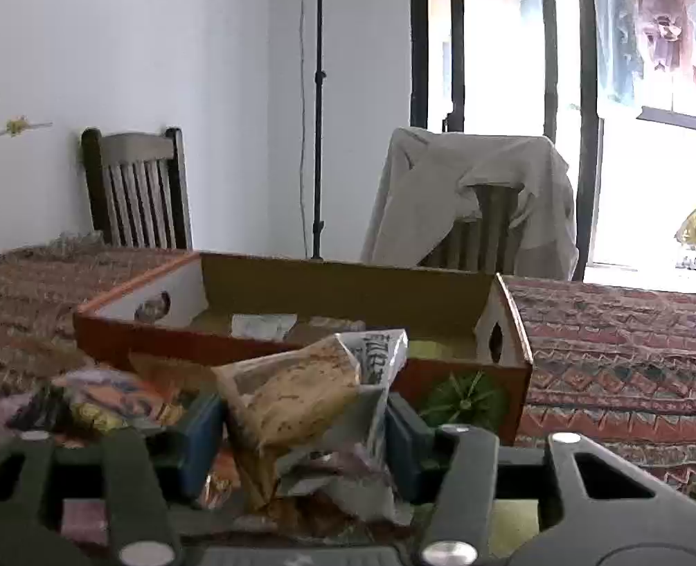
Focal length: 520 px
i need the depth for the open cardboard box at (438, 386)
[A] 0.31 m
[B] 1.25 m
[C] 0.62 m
A

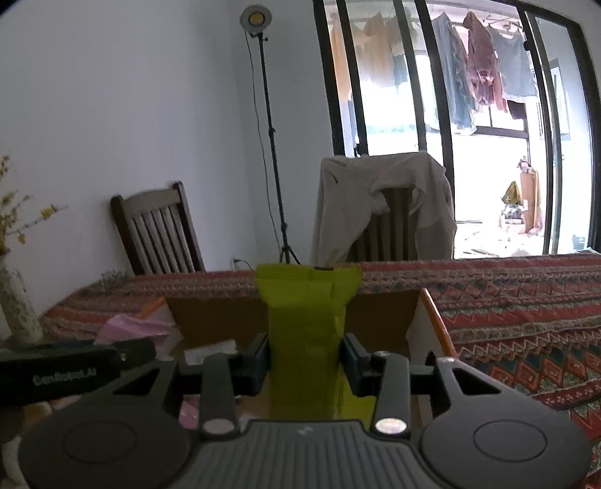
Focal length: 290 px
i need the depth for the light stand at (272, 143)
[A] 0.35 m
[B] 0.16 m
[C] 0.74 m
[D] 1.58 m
D

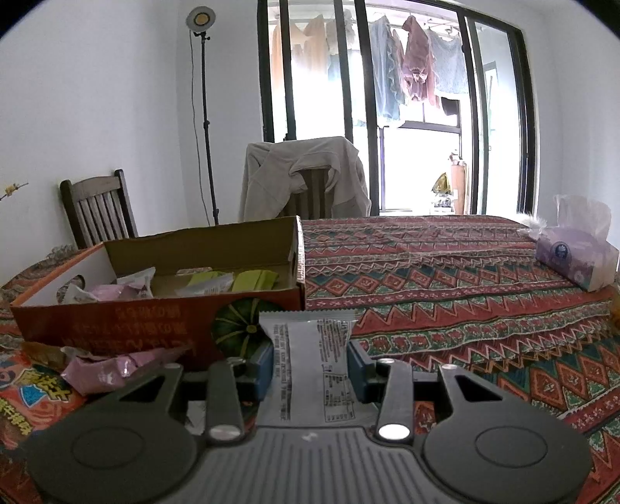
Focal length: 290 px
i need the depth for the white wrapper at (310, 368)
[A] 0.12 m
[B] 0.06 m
A

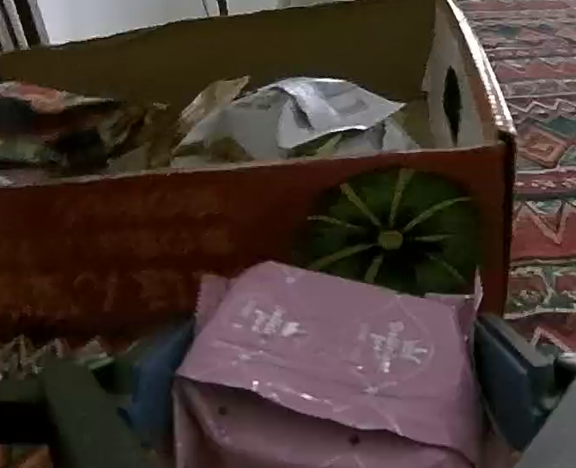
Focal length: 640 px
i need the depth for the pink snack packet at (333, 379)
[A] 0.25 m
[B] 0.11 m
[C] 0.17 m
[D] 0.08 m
B

